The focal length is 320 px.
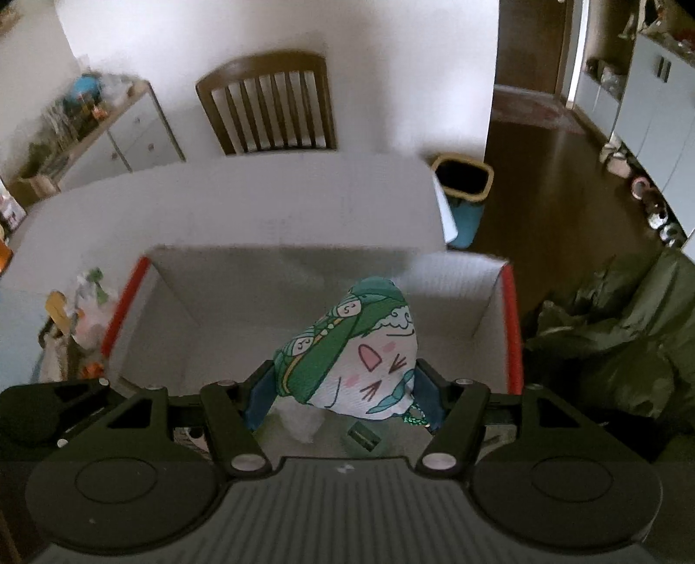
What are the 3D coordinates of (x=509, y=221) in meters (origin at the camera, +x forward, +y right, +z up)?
(1.285, 0.695, 0.346)

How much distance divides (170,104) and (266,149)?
0.442 metres

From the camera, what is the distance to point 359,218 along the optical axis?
14.31 inches

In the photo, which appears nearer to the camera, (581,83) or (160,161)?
(160,161)

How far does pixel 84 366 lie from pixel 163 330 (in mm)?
170

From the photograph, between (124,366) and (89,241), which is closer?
(124,366)

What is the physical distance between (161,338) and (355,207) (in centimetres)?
25.6

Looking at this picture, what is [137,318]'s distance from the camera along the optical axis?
0.210m

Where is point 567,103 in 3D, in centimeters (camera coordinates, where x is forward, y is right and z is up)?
(181.6, 173.3, 158.1)

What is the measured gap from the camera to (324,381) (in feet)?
0.374

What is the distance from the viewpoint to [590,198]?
1.357 meters

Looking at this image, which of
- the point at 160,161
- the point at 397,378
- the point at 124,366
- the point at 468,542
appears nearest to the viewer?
the point at 468,542

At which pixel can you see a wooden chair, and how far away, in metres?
[269,104], 0.886 metres

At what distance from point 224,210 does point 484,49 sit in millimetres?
920

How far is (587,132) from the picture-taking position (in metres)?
1.706

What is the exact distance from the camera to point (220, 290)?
25.3 cm

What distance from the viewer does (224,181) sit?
1.405 feet

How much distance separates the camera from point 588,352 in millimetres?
392
